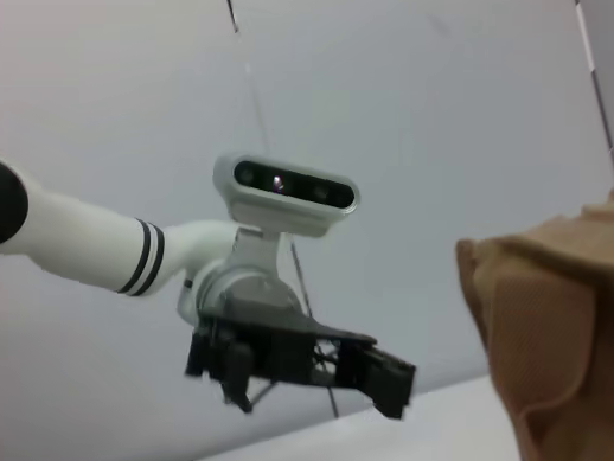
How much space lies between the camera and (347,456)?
699mm

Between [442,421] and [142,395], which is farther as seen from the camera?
[142,395]

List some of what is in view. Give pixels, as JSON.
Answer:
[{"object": "bag", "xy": [592, 339]}]

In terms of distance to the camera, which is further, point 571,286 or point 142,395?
point 142,395

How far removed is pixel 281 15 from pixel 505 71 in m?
0.275

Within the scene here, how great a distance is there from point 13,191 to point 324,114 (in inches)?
17.83

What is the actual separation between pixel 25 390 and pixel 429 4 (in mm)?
638

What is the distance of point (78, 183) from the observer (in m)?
0.813

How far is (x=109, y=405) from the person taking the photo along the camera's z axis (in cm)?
81.0

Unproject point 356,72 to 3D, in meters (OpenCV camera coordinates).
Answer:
(0.058, -0.186, 0.847)

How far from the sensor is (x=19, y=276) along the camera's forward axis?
79.8 centimetres

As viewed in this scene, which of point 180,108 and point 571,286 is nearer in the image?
point 571,286

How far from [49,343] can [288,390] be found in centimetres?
27.3

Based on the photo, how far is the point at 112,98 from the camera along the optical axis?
817 millimetres

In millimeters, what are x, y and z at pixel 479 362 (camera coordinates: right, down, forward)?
(207, 158, 862)

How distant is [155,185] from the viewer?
32.38 inches

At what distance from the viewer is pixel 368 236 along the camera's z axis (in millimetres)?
850

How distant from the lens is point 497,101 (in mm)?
862
